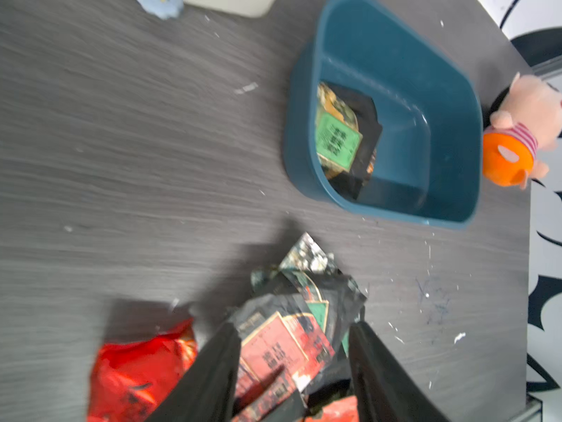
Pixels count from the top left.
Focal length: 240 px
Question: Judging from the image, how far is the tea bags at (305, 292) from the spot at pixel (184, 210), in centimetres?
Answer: 11.2 cm.

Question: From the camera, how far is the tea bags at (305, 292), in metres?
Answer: 0.191 m.

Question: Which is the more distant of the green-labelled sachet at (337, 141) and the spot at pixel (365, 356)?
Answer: The green-labelled sachet at (337, 141).

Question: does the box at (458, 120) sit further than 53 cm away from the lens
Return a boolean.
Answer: False

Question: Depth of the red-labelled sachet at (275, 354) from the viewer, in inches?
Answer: 7.1 in.

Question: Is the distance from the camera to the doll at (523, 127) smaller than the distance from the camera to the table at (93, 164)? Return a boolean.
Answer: False

